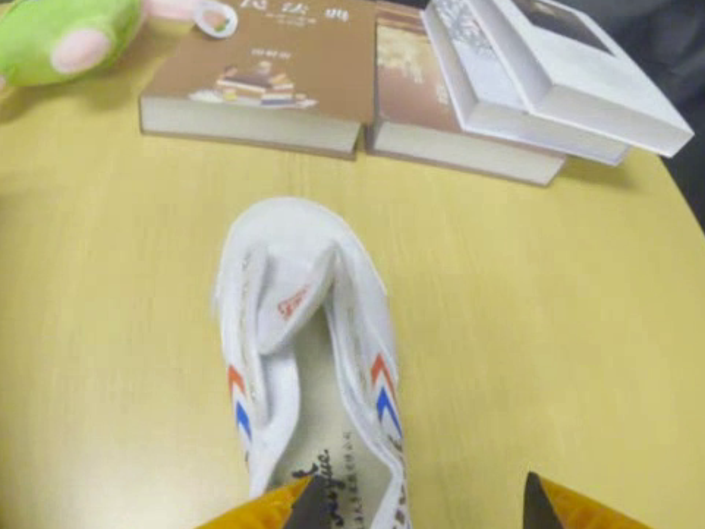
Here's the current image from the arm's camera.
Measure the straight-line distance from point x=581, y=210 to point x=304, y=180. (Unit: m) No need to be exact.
About 0.25 m, straight-line.
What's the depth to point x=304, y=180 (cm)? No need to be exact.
It's roughly 36 cm from the lens.
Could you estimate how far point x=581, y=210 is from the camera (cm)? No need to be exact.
About 41 cm.
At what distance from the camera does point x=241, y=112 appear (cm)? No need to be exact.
Point x=241, y=112 sits about 34 cm away.
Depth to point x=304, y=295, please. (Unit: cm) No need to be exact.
Around 19 cm.
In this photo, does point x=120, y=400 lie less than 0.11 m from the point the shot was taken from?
No
